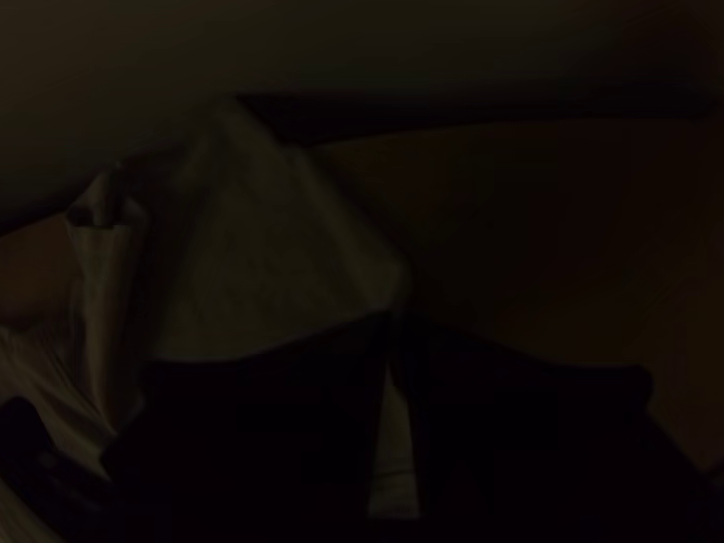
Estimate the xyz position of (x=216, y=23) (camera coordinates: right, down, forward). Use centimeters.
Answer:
(-5.7, -8.9, 9.5)

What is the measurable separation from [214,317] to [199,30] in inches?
4.15

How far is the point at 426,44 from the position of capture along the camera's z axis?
4.47 inches

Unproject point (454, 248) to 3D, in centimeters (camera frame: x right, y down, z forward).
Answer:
(3.1, -0.8, 11.6)

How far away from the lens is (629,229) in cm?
10.7

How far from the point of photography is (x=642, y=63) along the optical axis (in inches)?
4.31

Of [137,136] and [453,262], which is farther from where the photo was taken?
[137,136]

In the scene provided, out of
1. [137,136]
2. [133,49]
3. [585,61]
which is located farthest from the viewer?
[137,136]

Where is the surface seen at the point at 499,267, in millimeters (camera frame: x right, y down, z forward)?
(47, -1, 112)

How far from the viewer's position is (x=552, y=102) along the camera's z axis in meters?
0.136

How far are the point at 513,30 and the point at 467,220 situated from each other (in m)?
0.083

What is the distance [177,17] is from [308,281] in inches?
4.30

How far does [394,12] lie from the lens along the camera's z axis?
0.098 m

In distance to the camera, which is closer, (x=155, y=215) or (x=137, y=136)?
(x=155, y=215)

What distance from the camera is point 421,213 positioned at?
0.119 m

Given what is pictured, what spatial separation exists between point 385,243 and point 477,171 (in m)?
0.047

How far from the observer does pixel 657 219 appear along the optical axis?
10.6cm

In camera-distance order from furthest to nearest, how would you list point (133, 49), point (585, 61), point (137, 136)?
point (137, 136) → point (585, 61) → point (133, 49)

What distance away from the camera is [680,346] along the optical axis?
0.095 m

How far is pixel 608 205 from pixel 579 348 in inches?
2.30

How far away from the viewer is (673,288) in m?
0.100

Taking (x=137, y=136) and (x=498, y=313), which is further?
(x=137, y=136)
